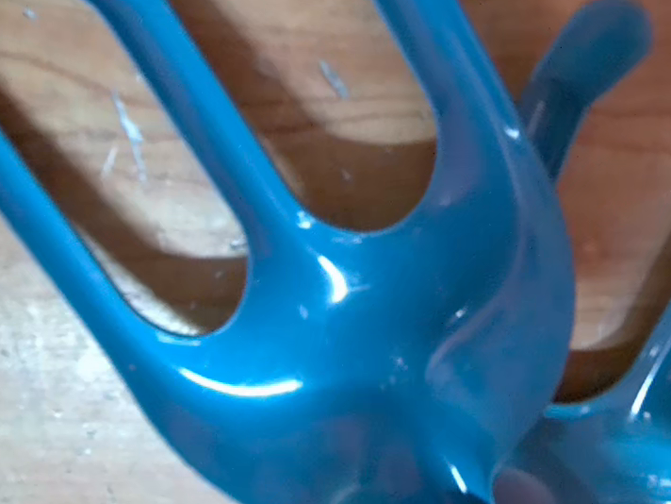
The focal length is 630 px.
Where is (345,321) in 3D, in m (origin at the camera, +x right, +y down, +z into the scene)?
(0.002, 0.009, 0.095)

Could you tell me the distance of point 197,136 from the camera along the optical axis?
0.10m

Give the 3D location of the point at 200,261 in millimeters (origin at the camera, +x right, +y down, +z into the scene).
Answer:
(-20, 1, 106)

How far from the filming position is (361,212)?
9.6 cm

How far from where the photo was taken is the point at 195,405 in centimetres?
10.5

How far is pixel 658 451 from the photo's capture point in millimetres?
100

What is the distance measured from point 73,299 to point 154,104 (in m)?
0.03

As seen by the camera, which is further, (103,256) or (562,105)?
(103,256)

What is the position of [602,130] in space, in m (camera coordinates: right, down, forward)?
(0.038, -0.016, 0.083)

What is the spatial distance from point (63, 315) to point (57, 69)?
0.04 metres

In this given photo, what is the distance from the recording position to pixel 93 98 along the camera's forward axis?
0.319 feet

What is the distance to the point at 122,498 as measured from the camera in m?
0.13

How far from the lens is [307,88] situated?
90 mm

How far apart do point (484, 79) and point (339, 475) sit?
0.194 feet

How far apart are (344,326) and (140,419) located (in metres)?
0.05

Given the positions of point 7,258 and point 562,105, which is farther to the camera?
point 7,258

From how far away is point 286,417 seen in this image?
0.10 meters

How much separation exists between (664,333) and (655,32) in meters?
0.04

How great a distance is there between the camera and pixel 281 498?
105 millimetres

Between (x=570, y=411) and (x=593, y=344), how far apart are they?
0.01m
